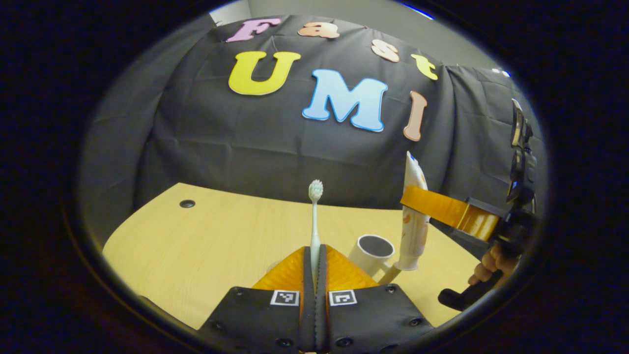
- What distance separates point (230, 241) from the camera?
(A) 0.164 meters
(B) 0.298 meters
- (B) 0.298 meters
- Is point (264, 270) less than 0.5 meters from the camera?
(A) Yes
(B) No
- (A) Yes
